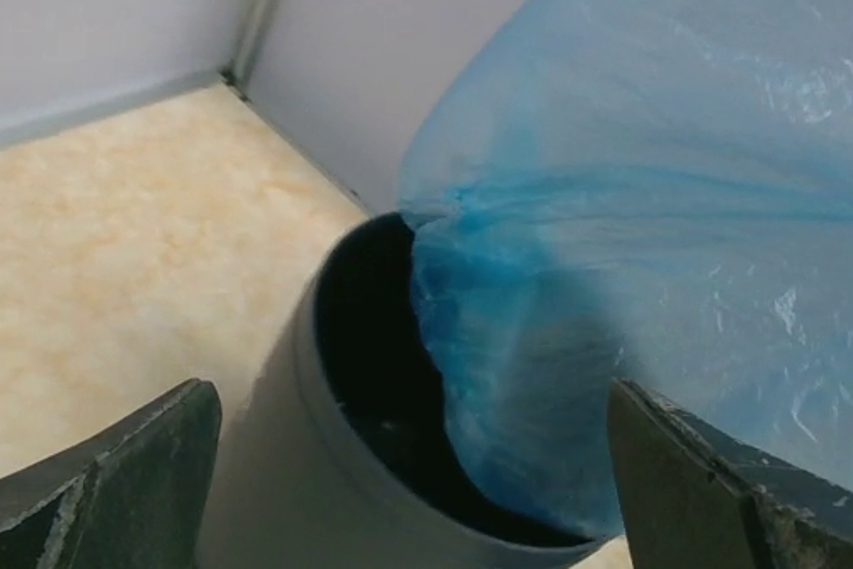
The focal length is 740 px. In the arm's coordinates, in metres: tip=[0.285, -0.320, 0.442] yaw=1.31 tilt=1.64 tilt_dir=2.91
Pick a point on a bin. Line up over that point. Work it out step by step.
Bin: pixel (359, 542)
Where the gripper would land: below the image
Error right in the image ≈ 0.067 m
Error up in the image ≈ 0.080 m
Image right, in the arm's axes = (cos(yaw), sin(yaw)) = (cos(1.31), sin(1.31)) = (0.258, 0.966)
Image up, in the arm's axes = (-sin(yaw), cos(yaw)) = (-0.966, 0.258)
Move = error right * image right + error up * image up = 0.067 * (0.258, 0.966) + 0.080 * (-0.966, 0.258) = (-0.060, 0.085) m
Goal = tip + move = (0.285, -0.320) + (-0.060, 0.085) = (0.225, -0.235) m
Length of the move = sqrt((-0.060)^2 + 0.085^2) = 0.104 m
Lined up before the move (within 0.02 m)? 0.104 >= 0.02, so no
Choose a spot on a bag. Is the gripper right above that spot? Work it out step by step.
Bag: pixel (784, 236)
Where the gripper would land: below the image
Error right in the image ≈ 0.139 m
Error up in the image ≈ 0.107 m
Image right, in the arm's axes = (cos(yaw), sin(yaw)) = (cos(1.31), sin(1.31)) = (0.258, 0.966)
Image up, in the arm's axes = (-sin(yaw), cos(yaw)) = (-0.966, 0.258)
Move = error right * image right + error up * image up = 0.139 * (0.258, 0.966) + 0.107 * (-0.966, 0.258) = (-0.067, 0.162) m
Goal = tip + move = (0.285, -0.320) + (-0.067, 0.162) = (0.218, -0.158) m
Length of the move = sqrt((-0.067)^2 + 0.162^2) = 0.175 m
Lined up (within 0.02 m)? 0.175 >= 0.02, so no
